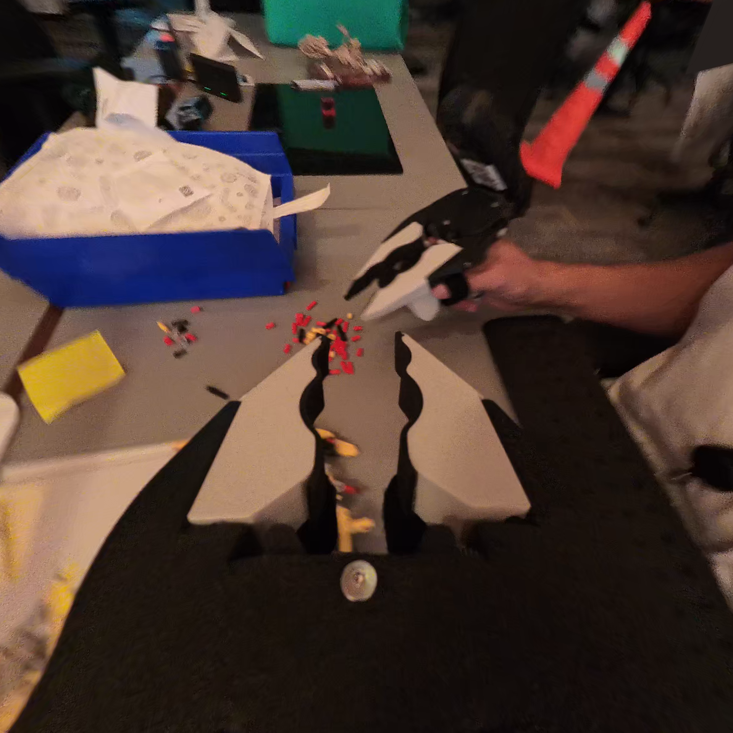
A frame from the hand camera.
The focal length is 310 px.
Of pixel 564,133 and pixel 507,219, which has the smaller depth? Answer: Pixel 507,219
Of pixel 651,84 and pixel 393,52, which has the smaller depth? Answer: Pixel 393,52
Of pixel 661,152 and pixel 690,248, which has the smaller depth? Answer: Pixel 690,248
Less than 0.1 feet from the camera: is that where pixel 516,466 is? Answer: No
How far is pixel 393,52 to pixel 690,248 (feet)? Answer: 6.1 feet
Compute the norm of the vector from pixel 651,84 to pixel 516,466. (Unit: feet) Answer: 15.9 feet
